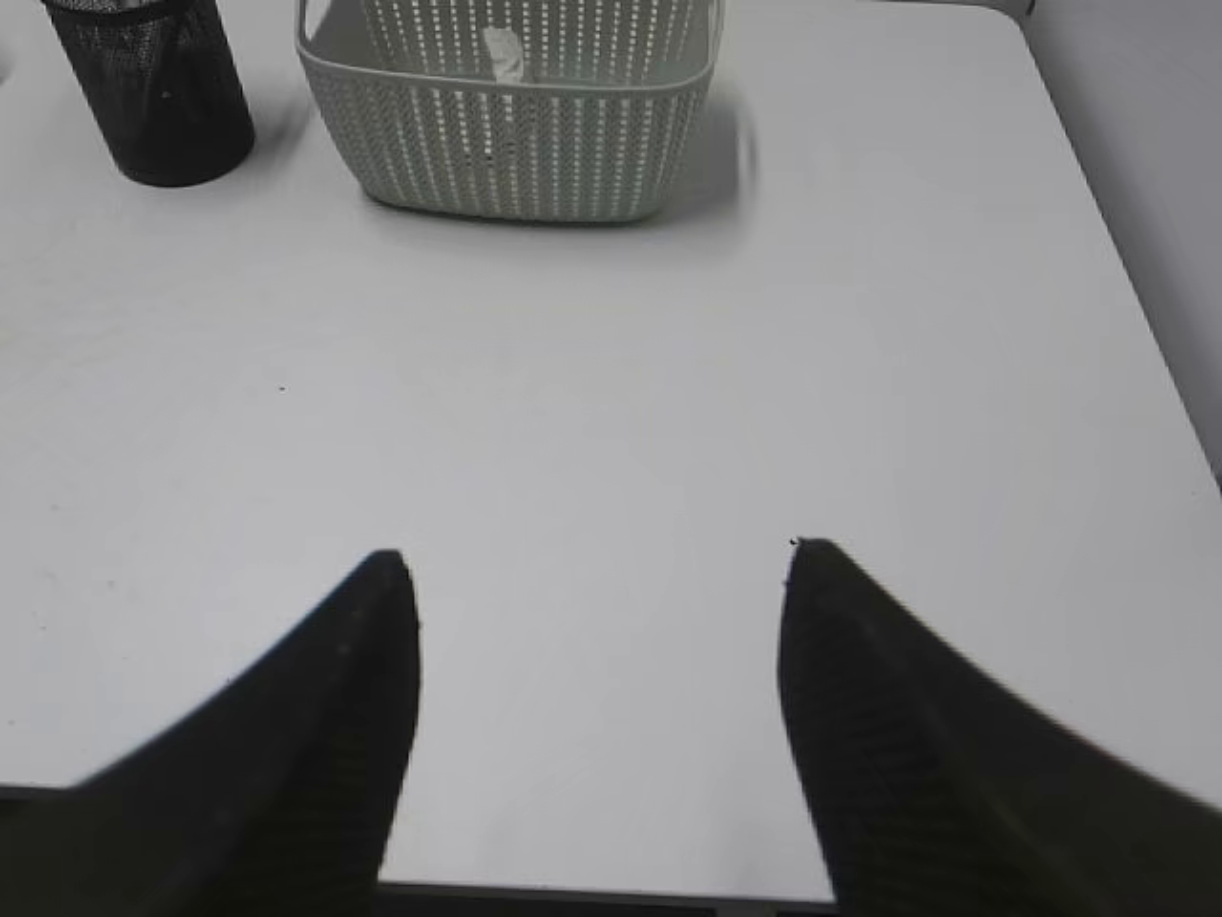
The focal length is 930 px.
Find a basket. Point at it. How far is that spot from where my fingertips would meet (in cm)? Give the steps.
Where the fingertips would meet: at (606, 620), depth ≈ 12.1 cm
Basket: at (583, 142), depth ≈ 44.6 cm
Ahead = object depth − fingertip depth = 44.6 − 12.1 = 32.5 cm
Right of the fingertips ≈ -1.4 cm
Down from the fingertips ≈ -15.9 cm
Distance = √(ahead² + right² + down²) = √(32.5² + (-1.4)² + (-15.9)²) = 36.2 cm
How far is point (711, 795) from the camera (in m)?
0.319
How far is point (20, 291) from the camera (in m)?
0.457
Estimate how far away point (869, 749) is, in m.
0.090
